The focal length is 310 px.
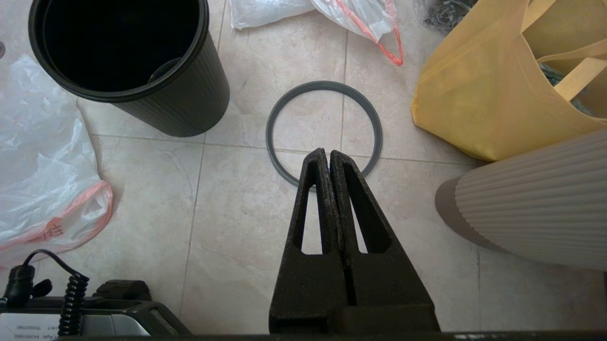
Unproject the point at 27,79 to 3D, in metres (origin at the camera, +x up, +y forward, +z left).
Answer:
(0.208, 0.670, 0.627)

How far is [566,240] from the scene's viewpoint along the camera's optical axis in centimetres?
38.1

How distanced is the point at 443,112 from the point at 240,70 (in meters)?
0.45

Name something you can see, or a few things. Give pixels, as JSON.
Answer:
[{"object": "grey hoop", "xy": [324, 85]}]

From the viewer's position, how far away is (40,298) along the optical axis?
1.383 ft

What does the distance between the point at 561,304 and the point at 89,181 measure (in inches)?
39.81

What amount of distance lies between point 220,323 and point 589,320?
2.504 ft

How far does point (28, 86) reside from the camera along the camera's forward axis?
66.4 centimetres

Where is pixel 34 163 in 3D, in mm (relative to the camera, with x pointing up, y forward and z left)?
(17, 588, 536)

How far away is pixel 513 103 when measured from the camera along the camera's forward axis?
43.9 centimetres

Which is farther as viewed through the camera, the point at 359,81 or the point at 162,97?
the point at 359,81

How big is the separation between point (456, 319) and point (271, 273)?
393 millimetres

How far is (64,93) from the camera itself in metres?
0.66

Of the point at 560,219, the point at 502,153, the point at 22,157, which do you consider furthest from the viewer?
the point at 22,157

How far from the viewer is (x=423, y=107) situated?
0.64 m

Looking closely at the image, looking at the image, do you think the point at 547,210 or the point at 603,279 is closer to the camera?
the point at 547,210

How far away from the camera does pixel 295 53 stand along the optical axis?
2.329 feet

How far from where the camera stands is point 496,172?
1.587 feet
